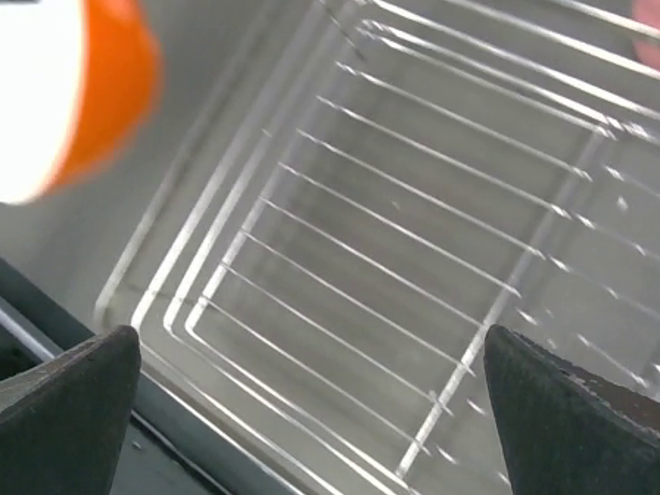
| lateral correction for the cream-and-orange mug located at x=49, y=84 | Left: 12.3 centimeters. |
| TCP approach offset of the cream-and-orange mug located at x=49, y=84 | 15.1 centimeters. |
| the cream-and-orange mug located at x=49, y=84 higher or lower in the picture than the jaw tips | Higher. |
